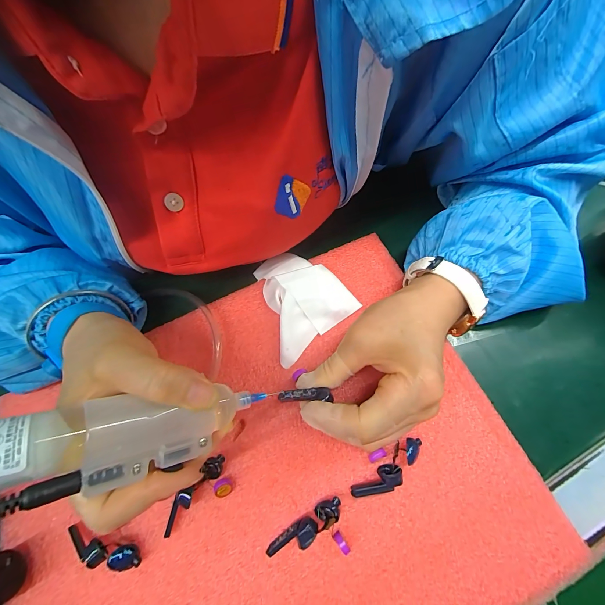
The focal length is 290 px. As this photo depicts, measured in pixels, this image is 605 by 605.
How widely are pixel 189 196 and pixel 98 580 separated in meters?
0.255

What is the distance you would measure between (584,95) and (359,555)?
0.312 meters

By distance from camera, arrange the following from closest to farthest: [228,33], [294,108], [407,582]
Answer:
[228,33] < [294,108] < [407,582]

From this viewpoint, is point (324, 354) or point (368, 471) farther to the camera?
point (324, 354)

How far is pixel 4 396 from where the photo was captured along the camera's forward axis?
9.19 inches

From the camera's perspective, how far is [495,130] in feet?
0.615

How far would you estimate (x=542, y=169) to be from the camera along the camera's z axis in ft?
0.661

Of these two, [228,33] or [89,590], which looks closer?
[228,33]

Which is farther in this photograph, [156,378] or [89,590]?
[89,590]

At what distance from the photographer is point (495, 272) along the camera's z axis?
0.651 feet

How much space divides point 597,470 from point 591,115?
23.7 centimetres

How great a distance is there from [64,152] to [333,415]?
7.76 inches

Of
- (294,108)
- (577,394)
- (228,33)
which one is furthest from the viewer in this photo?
(577,394)

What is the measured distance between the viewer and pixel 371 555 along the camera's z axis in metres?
0.181

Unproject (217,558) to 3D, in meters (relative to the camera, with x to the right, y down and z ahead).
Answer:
(-0.055, 0.164, 0.185)

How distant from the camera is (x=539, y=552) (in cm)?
17.6

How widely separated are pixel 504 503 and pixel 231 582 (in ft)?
0.592

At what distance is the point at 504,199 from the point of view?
194 mm

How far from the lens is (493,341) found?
0.238 metres

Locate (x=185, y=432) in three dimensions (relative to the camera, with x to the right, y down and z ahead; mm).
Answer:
(-59, 66, 146)

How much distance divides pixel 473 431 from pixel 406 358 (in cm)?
9.9

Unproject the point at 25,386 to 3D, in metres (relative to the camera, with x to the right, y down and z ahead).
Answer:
(-0.210, 0.064, 0.219)

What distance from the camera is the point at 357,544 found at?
7.23 inches
